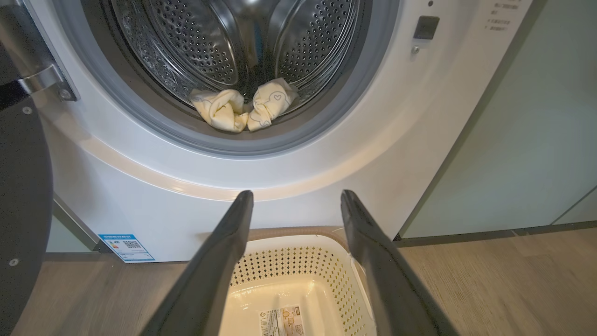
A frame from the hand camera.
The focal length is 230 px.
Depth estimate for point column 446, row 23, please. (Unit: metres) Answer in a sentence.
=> From the lens, point column 446, row 23 is about 0.225 metres away.
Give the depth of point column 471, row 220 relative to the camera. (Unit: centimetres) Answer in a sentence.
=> The camera is separated from point column 471, row 220 by 47.7 centimetres.
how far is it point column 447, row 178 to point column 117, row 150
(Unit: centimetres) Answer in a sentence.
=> From point column 447, row 178 to point column 117, row 150 it is 49.7 centimetres.
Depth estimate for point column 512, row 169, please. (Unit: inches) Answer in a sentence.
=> Relative to the camera, point column 512, row 169 sits at a depth of 14.8 inches.
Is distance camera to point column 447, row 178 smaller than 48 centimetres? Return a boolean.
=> True
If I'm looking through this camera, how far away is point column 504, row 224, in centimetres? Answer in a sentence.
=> Point column 504, row 224 is at a depth of 50.8 centimetres.
